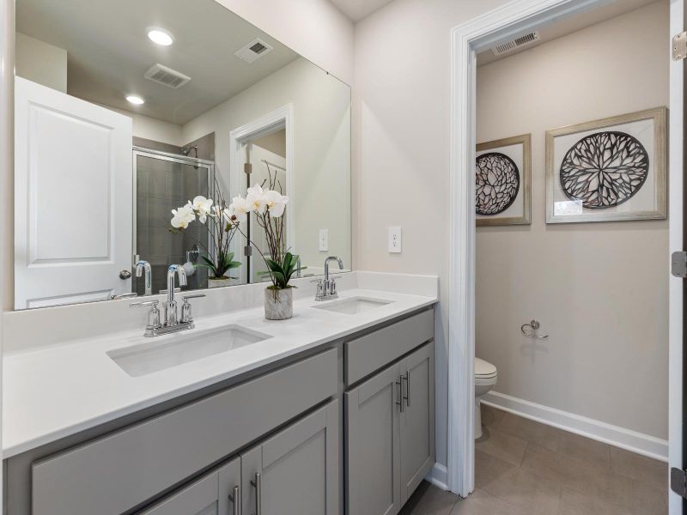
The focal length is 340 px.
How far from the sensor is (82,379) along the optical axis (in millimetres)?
748

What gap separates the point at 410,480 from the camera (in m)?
1.45

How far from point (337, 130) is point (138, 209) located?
1.19 metres

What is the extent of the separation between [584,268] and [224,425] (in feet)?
7.24

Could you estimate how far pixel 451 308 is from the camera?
1.64m

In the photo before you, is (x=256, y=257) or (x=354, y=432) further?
(x=256, y=257)

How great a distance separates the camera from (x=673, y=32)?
1191mm

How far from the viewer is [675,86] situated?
118cm

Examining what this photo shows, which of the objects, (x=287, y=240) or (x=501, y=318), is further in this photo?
(x=501, y=318)

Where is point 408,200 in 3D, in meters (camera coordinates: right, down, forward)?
(0.34, -0.30, 1.80)

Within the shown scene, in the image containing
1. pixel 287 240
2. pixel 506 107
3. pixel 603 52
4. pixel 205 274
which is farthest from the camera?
pixel 506 107

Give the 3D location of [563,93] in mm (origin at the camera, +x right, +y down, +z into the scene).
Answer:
(1386, -1035, 2162)

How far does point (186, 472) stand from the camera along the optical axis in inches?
27.8

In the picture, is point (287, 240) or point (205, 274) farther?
point (287, 240)

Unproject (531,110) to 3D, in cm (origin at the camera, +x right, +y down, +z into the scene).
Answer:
(125, -98, 228)

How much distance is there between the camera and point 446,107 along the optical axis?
1.64m

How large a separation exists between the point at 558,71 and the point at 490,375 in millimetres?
1947

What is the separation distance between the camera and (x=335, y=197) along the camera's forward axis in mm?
1962

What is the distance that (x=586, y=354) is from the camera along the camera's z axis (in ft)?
6.91

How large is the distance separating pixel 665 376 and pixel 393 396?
163 cm

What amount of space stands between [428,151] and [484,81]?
4.04 ft

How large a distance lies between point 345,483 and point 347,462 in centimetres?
7

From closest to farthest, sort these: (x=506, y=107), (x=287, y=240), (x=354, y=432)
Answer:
(x=354, y=432), (x=287, y=240), (x=506, y=107)
